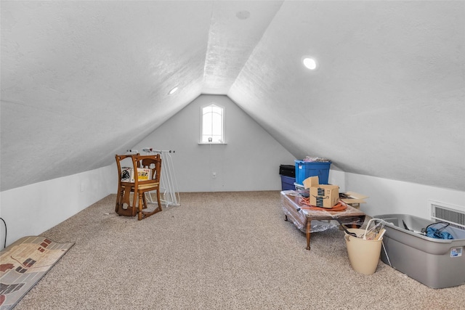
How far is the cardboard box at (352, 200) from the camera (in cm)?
294.0
